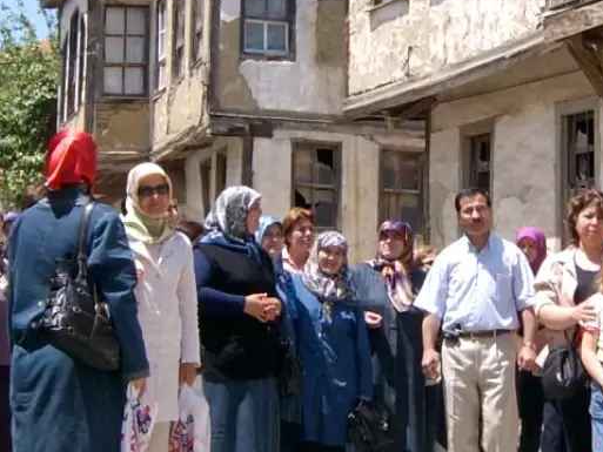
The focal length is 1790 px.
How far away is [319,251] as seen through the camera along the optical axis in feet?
36.7

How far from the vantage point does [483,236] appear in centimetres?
1046

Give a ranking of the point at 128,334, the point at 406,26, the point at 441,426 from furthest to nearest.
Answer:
1. the point at 406,26
2. the point at 441,426
3. the point at 128,334

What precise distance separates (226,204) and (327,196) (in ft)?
56.8

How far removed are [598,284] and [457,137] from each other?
41.3 feet

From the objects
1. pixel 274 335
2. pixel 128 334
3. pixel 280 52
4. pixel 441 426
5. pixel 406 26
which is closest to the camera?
pixel 128 334

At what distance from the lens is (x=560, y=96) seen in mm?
19329

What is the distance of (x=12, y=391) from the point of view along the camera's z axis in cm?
701

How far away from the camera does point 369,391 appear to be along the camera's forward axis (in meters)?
11.2

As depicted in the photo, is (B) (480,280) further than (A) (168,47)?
No

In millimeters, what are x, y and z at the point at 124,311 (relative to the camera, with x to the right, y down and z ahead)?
(-668, 323, 6892)

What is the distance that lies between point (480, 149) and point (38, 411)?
1504 centimetres

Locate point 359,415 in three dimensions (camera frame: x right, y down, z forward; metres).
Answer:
(0.35, 1.15, 10.96)

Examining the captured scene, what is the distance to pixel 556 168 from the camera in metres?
19.4

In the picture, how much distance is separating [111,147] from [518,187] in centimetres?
1209

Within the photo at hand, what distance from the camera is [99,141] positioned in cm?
3052

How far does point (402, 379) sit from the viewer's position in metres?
11.8

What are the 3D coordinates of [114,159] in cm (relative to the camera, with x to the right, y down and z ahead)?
(-317, -115, 3093)

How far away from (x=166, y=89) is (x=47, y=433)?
916 inches

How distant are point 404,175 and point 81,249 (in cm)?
2109

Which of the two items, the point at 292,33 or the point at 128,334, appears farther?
the point at 292,33

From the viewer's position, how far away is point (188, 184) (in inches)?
1194

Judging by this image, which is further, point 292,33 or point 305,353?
point 292,33
